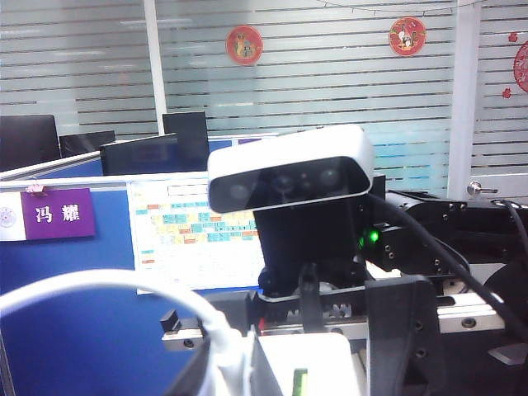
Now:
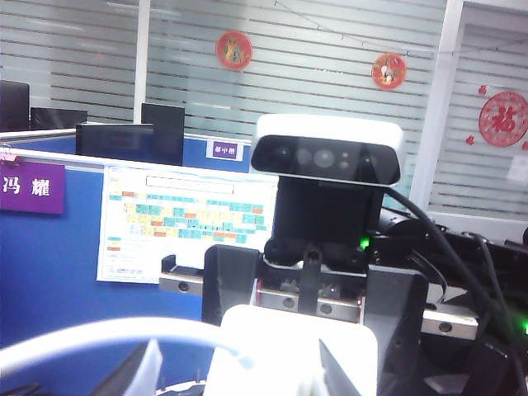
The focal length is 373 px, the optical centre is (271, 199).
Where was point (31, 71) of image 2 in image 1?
[59, 101]
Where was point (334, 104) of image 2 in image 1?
[355, 80]
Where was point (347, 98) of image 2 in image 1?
[368, 72]
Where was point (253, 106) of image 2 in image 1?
[274, 98]
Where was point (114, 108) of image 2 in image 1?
[140, 123]
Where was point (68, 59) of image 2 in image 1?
[89, 84]
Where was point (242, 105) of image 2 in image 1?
[263, 98]
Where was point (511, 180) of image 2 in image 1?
out of view
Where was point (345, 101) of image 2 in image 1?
[365, 76]
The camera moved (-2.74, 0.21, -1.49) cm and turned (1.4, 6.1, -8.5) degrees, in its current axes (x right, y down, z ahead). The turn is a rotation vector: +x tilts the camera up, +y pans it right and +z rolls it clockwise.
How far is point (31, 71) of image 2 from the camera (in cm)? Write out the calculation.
In image 1: (59, 101)
Lens distortion: small
With the camera's turn undone = (59, 101) rotated by (-1.4, -6.1, 8.5) degrees = (23, 69)
Disparity in x = 23 − 31 = -8 px, too small to triangulate
Depth ≈ 142.4 cm
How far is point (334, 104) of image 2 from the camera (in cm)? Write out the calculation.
In image 1: (355, 80)
Lens distortion: small
With the camera's turn undone = (355, 80) rotated by (-1.4, -6.1, 8.5) degrees = (329, 103)
Disparity in x = 329 − 334 = -5 px, too small to triangulate
Depth ≈ 154.7 cm
